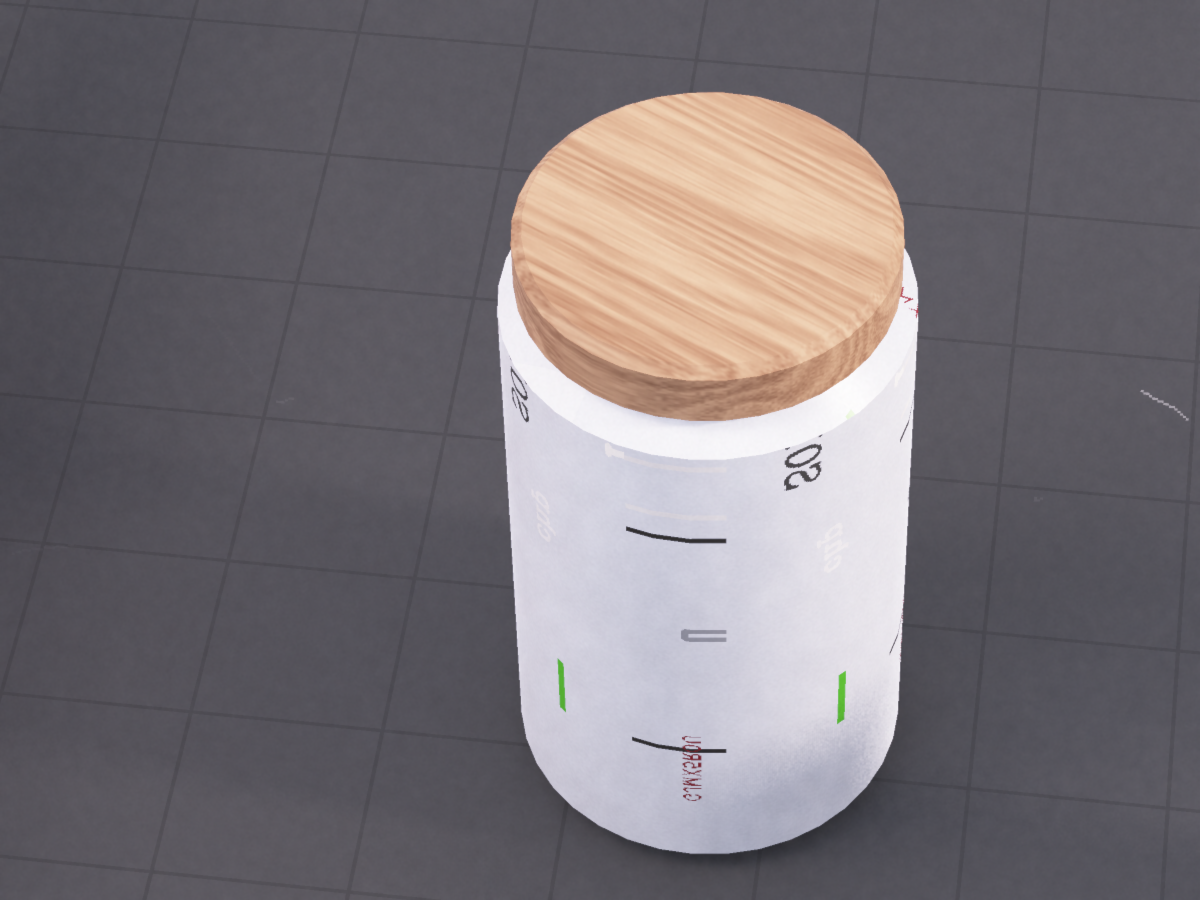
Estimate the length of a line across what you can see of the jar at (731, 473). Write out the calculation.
Real size ≈ 7.7 cm
Opposite edges: (507, 473), (909, 473)
Size in pixels = 909 − 507 = 402 px
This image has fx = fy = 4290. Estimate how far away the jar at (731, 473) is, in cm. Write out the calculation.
Distance = focal length × real size / size in pixels = 4290 × 7.7 / 402 = 82.2 cm
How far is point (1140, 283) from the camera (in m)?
0.974
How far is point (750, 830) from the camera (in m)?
0.863
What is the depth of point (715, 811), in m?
0.857
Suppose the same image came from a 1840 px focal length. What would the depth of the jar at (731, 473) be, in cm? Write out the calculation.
Distance = focal length × real size / size in pixels = 1840 × 7.7 / 402 = 35.2 cm
